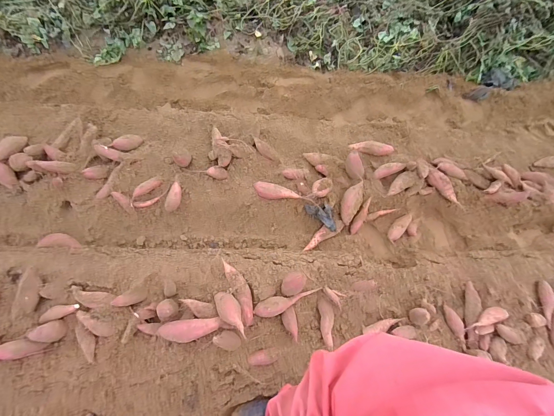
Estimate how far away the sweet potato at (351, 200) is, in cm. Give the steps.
Edge pixels: (362, 180), (344, 224)
True size ≈ 23.5 cm
Size in pixels = sqrt((362 - 344)^2 + (224 - 180)^2) = 48 px
Focal length ≈ 290 px
Distance from the camera = focal length * true size / size in pixels = 290 * 23.5 / 48 = 142.0 cm
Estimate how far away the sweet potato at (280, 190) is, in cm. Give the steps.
Edge pixels: (254, 189), (301, 196)
True size ≈ 23.0 cm
Size in pixels = sqrt((301 - 254)^2 + (196 - 189)^2) = 48 px
Distance from the camera = focal length * true size / size in pixels = 290 * 23.0 / 48 = 139.0 cm
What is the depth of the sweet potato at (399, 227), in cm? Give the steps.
Edge pixels: (410, 213), (389, 240)
True size ≈ 17.0 cm
Size in pixels = sqrt((410 - 389)^2 + (240 - 213)^2) = 34 px
Distance from the camera = focal length * true size / size in pixels = 290 * 17.0 / 34 = 145.0 cm
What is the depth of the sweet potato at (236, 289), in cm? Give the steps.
Edge pixels: (224, 260), (249, 326)
True size ≈ 28.2 cm
Size in pixels = sqrt((249 - 224)^2 + (326 - 260)^2) = 71 px
Distance from the camera = focal length * true size / size in pixels = 290 * 28.2 / 71 = 115.2 cm
